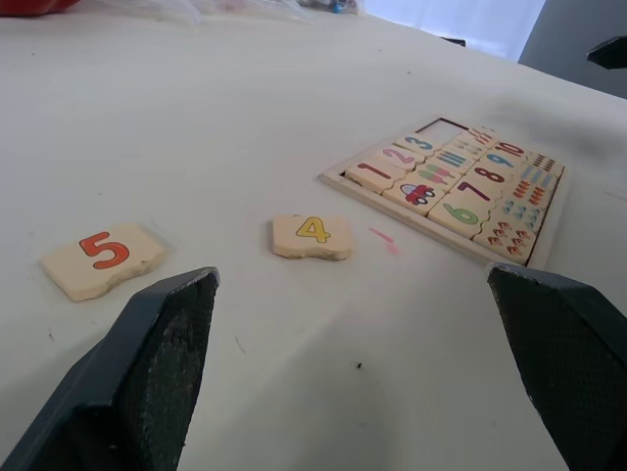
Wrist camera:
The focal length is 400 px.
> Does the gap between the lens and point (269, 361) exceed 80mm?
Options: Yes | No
Yes
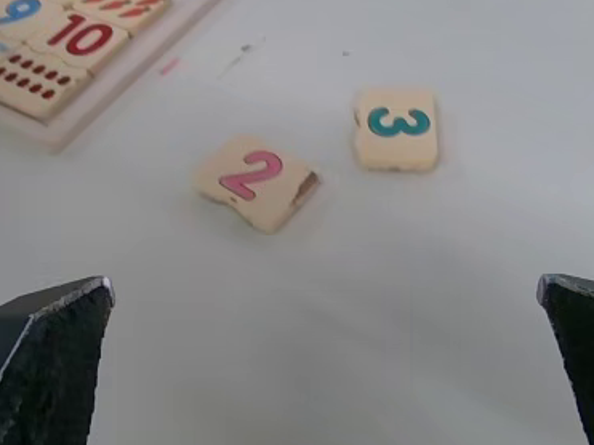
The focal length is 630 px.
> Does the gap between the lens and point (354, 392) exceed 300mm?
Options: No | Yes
No
